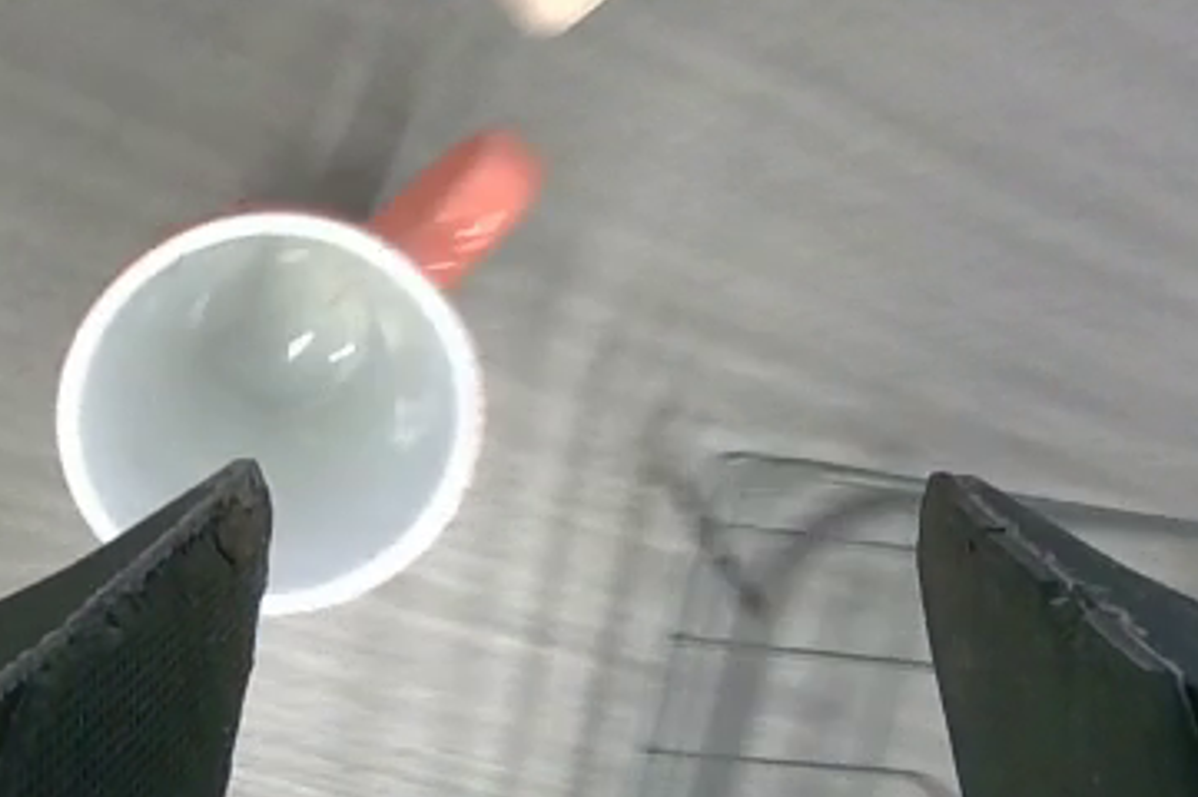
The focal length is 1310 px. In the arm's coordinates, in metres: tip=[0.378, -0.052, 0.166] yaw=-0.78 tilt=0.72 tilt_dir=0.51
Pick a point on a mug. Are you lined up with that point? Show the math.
Mug: at (297, 343)
Where the gripper would land if lowered vertically: (449, 280)
Error right in the image: about -0.036 m
Error up in the image: about -0.013 m
Image right, in the arm's axes = (cos(yaw), sin(yaw)) = (cos(-0.78), sin(-0.78)) = (0.711, -0.703)
Image up, in the arm's axes = (-sin(yaw), cos(yaw)) = (0.703, 0.711)
Move = error right * image right + error up * image up = -0.036 * (0.711, -0.703) + (-0.013) * (0.703, 0.711) = (-0.035, 0.016) m
New position = tip + move = (0.378, -0.052) + (-0.035, 0.016) = (0.343, -0.036) m
Length of the move = sqrt((-0.035)^2 + 0.016^2) = 0.038 m
Lined up (within 0.02 m)? 0.038 >= 0.02, so no
